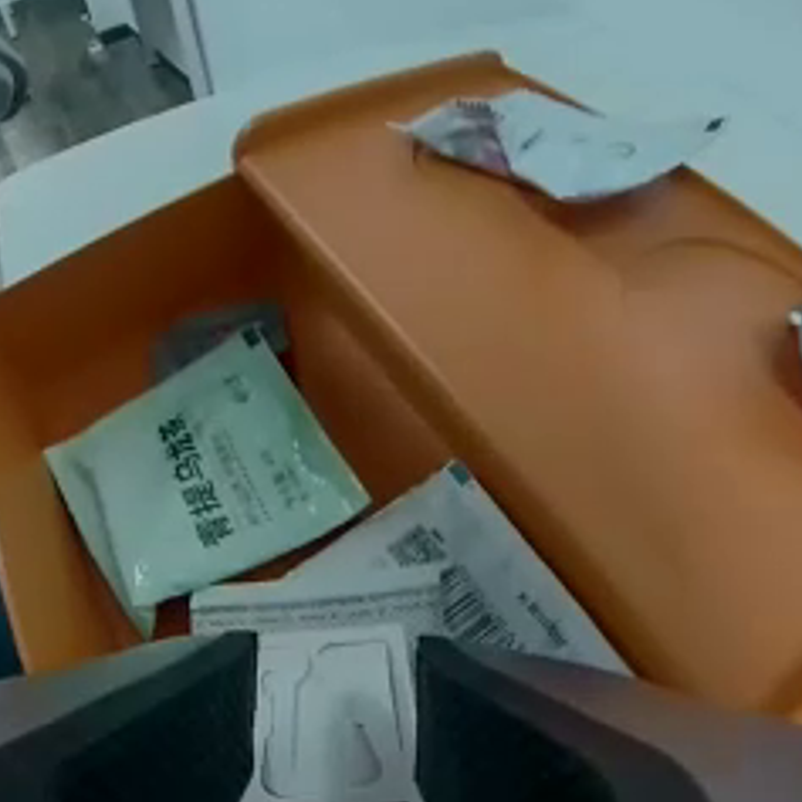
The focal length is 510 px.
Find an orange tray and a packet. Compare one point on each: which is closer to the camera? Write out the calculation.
Orange tray: at (604, 360), depth ~ 12.6 cm
Packet: at (211, 475), depth ~ 17.4 cm
Compare the depths: 12.6 < 17.4
Closer: orange tray
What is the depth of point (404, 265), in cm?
15.0
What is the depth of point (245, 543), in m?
0.159
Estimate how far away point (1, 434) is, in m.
0.157
